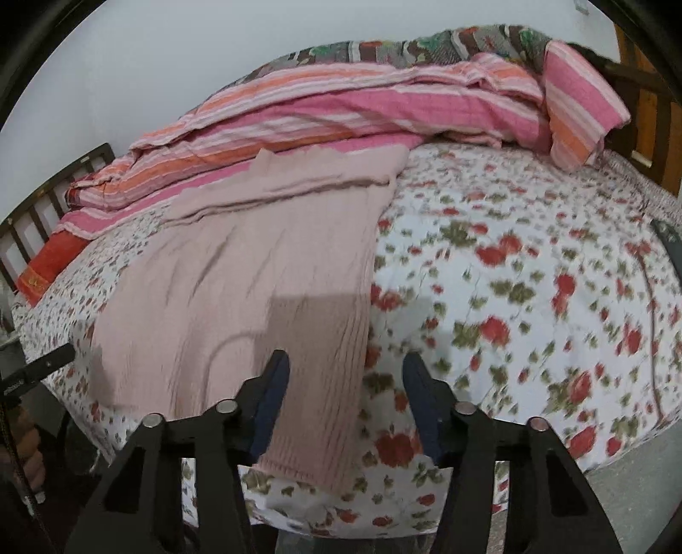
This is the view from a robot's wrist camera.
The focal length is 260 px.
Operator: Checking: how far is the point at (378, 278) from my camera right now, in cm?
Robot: 18.0 cm
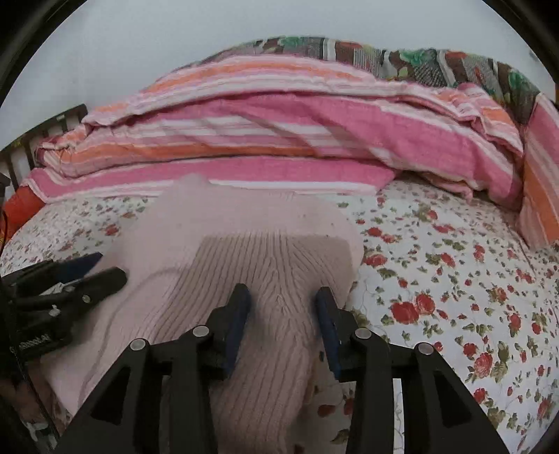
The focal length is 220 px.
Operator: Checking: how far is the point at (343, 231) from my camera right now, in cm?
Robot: 16.5 cm
